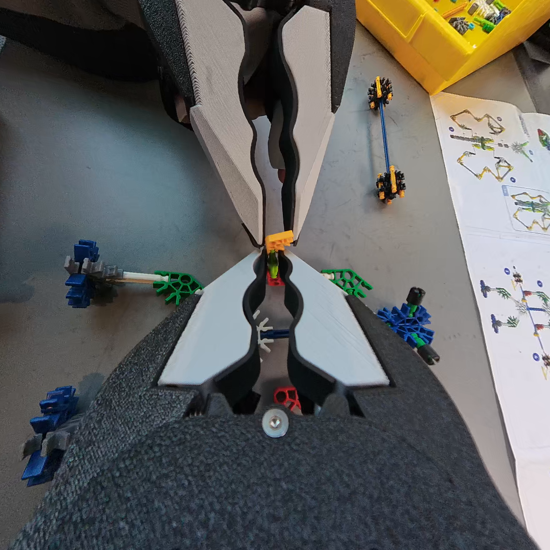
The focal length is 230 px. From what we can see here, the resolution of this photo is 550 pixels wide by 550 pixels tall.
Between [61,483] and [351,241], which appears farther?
[351,241]

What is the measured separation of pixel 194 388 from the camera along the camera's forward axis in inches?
2.48

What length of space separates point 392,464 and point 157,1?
15.7 centimetres

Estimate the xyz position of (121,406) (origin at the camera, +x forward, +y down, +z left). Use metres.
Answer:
(0.059, 0.033, 0.039)

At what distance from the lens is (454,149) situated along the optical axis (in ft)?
0.841

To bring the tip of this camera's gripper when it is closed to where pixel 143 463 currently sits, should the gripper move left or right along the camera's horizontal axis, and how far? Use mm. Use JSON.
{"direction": "left", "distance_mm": 26}

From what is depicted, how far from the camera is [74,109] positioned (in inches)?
7.03

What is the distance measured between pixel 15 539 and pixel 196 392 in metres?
0.148

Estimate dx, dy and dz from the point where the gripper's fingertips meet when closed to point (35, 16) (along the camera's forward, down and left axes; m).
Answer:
(0.018, -0.177, 0.178)

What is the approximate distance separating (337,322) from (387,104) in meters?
0.286

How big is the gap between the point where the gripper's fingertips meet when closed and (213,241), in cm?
5.1

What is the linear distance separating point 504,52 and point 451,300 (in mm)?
394

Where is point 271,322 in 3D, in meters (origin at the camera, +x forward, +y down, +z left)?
(0.164, 0.034, 0.003)

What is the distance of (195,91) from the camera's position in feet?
0.303

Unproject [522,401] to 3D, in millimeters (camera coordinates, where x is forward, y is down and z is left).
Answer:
(185, 102, -199)

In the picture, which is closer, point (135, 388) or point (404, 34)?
point (135, 388)

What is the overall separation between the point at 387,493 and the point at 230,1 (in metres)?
0.173

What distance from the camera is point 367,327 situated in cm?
8.2

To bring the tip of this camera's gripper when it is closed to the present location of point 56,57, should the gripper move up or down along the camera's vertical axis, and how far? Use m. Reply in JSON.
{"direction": "up", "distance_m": 0.160}

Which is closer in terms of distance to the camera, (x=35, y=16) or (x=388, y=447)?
(x=388, y=447)

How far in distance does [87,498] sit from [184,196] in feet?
0.566

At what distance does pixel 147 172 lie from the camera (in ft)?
0.579

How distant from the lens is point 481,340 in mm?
194

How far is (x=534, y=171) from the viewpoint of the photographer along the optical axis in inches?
10.59

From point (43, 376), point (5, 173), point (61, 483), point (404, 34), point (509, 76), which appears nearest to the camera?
point (61, 483)

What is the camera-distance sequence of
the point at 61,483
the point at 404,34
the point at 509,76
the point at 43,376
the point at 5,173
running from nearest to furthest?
the point at 61,483 → the point at 43,376 → the point at 5,173 → the point at 404,34 → the point at 509,76

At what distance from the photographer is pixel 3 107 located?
168 millimetres
